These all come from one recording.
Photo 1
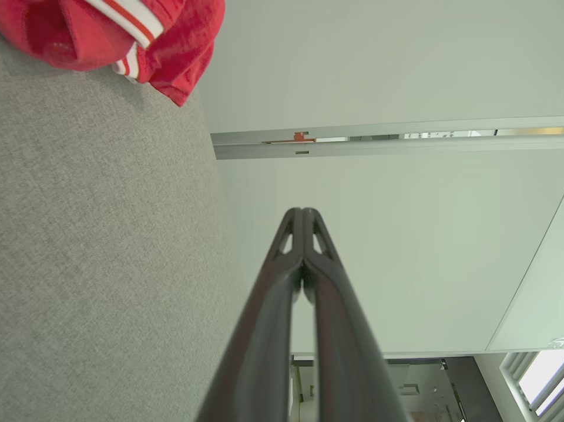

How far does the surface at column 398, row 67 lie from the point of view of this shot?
It's about 62.1 cm away.
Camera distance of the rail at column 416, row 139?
71.4 cm, roughly.
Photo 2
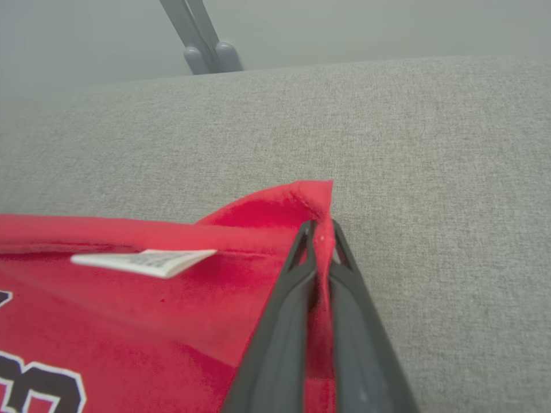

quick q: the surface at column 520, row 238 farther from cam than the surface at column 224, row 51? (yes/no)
no
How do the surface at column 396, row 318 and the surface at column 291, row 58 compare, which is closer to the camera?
The surface at column 396, row 318 is nearer.
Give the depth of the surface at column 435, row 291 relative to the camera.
It's about 14.0 cm away.
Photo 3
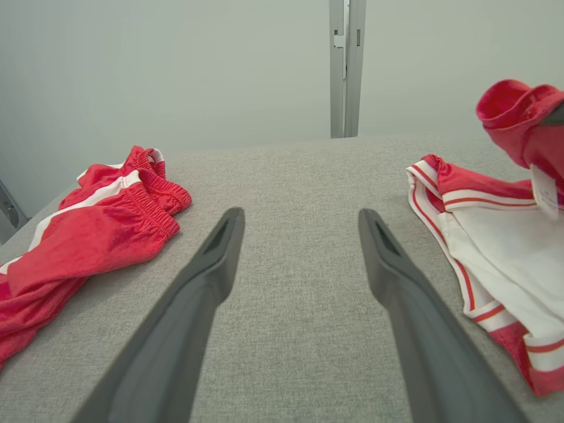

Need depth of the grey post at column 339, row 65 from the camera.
I'd say 67.9 cm.
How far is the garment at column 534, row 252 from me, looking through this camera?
20.1 cm, roughly.
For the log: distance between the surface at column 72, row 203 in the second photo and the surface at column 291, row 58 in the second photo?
Roughly 48.5 cm.
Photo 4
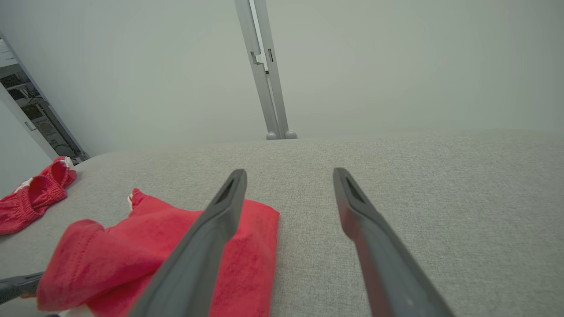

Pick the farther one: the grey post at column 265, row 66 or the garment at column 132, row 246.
The grey post is further away.
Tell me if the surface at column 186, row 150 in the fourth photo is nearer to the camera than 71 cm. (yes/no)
yes
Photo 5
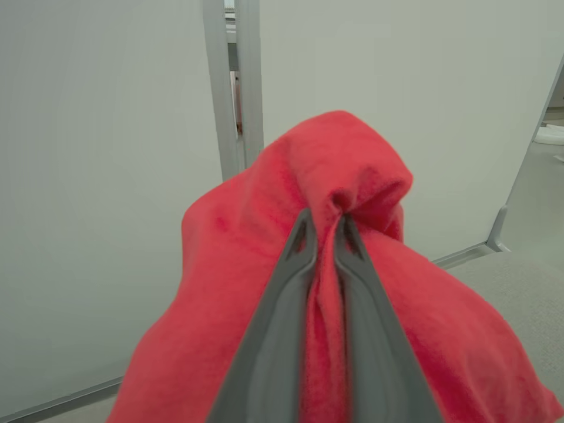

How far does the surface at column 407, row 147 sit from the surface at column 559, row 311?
I get 45.4 cm.
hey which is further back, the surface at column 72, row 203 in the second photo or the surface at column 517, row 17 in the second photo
My answer is the surface at column 517, row 17 in the second photo.
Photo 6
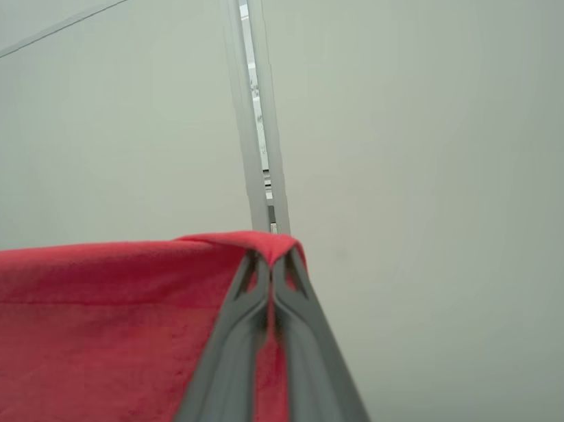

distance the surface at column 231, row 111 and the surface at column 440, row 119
Roughly 40.3 cm in a straight line.
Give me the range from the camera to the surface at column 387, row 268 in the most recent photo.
Somewhere near 67.0 cm.
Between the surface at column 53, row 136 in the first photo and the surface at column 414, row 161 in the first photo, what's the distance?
It's about 76.4 cm.
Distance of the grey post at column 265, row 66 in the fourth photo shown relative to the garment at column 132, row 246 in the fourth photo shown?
Around 60.7 cm.
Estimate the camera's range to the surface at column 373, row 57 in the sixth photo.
64.0 cm or so.
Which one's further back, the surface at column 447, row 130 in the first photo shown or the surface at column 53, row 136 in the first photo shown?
That's the surface at column 447, row 130 in the first photo shown.
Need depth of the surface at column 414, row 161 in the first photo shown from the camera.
Around 74.6 cm.
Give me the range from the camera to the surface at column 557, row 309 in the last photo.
It's 59.8 cm away.
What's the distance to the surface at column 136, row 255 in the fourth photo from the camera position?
16.1 cm or so.
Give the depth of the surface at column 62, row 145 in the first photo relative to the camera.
Depth: 17.1 cm.
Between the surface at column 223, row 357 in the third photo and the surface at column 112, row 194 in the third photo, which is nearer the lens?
I'd say the surface at column 223, row 357 in the third photo.
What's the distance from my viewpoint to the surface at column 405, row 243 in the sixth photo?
Roughly 65.7 cm from the viewpoint.
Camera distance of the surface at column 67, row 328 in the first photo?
Close to 17.5 cm.
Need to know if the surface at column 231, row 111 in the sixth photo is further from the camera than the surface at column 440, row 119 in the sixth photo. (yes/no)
yes
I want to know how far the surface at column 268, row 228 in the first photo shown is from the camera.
Looks like 90.2 cm.
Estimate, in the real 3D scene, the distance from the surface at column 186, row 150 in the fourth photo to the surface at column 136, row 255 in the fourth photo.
Just about 33.1 cm.
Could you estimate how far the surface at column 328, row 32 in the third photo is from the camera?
The surface at column 328, row 32 in the third photo sits about 63.6 cm away.
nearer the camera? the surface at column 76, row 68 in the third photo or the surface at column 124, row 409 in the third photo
I'd say the surface at column 124, row 409 in the third photo.
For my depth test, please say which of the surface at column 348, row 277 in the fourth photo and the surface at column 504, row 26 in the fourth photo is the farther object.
It's the surface at column 504, row 26 in the fourth photo.
